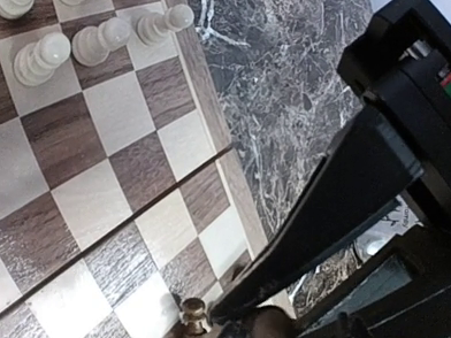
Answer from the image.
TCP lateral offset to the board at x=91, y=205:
0.08 m to the left
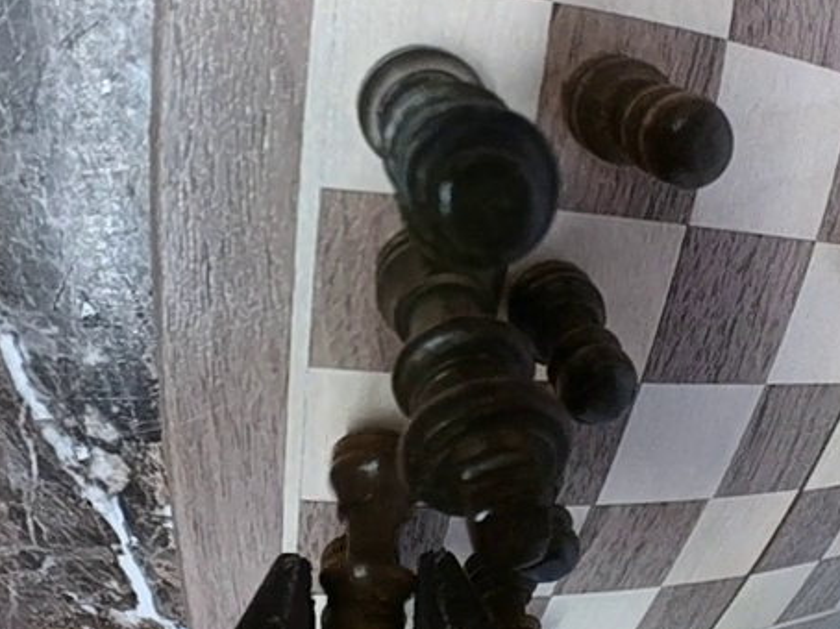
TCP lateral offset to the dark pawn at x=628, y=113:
0.03 m to the right
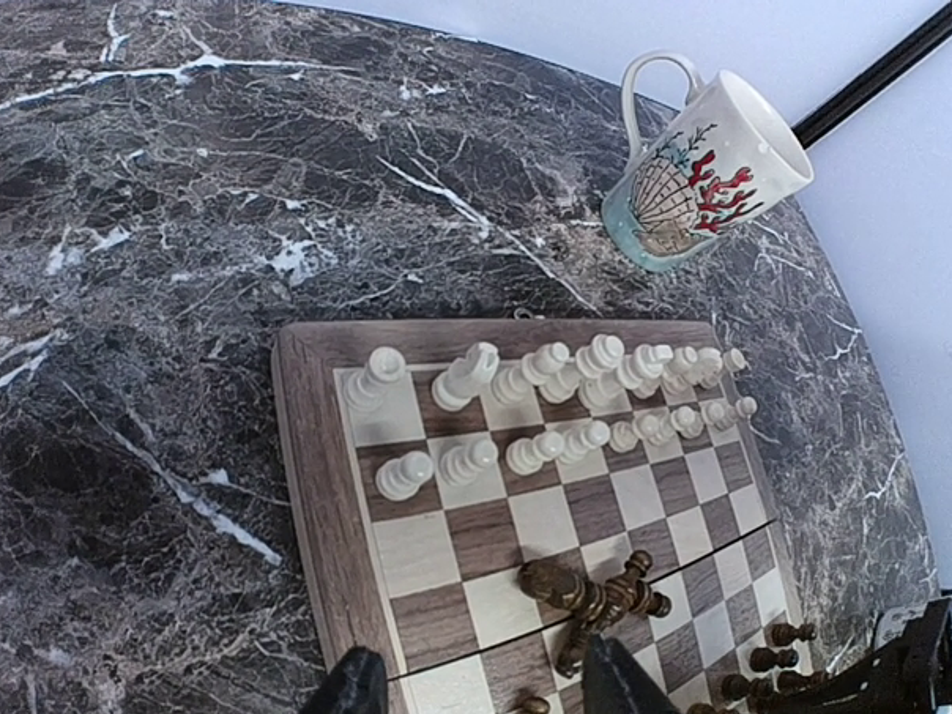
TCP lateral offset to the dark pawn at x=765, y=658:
0.16 m to the right
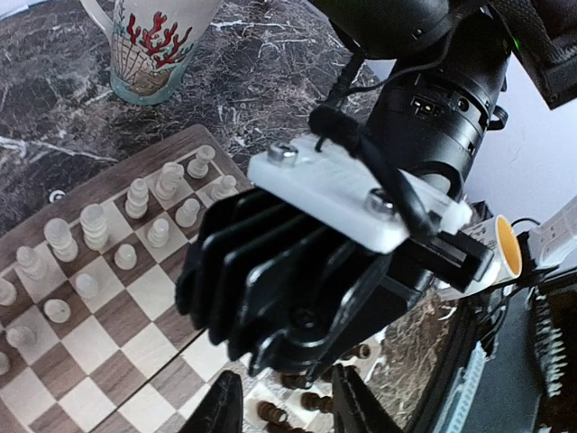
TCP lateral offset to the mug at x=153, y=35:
0.10 m to the left
